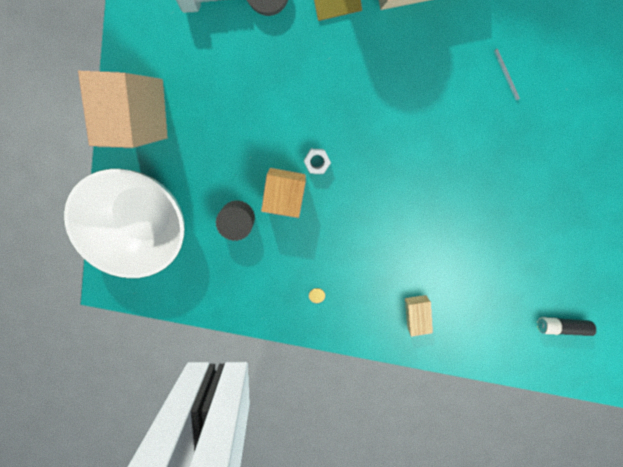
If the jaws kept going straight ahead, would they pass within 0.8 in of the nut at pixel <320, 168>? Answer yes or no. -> No
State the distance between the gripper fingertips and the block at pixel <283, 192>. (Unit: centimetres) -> 28.9 cm
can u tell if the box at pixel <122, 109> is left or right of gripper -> Left
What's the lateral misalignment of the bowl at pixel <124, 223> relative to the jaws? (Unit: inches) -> Left 7.5 in
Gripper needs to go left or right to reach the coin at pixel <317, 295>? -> Right
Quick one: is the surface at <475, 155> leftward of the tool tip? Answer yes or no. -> No
